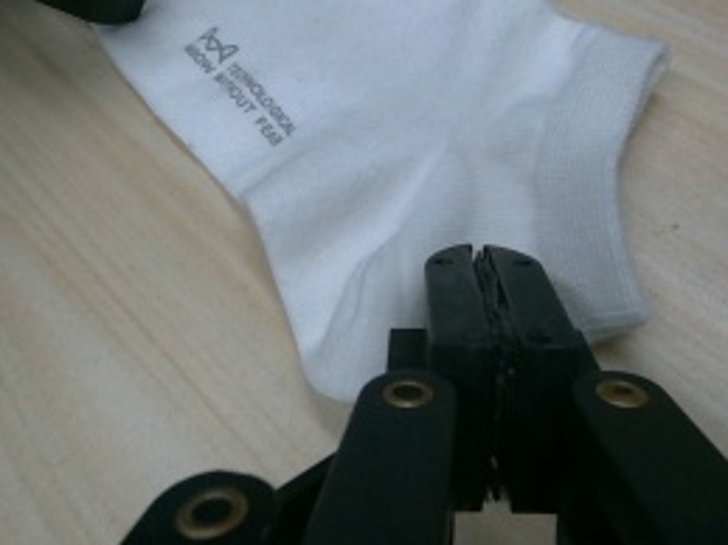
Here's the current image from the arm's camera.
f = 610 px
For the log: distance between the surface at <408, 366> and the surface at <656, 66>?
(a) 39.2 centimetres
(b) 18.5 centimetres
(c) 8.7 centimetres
c
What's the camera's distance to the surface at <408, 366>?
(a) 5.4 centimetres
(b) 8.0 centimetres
b
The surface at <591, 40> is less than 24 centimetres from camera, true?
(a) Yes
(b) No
a
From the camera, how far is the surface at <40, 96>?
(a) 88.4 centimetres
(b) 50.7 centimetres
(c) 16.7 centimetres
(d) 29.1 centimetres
c
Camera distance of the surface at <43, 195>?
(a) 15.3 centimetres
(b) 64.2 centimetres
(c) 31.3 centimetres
a
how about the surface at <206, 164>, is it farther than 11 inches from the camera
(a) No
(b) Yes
a
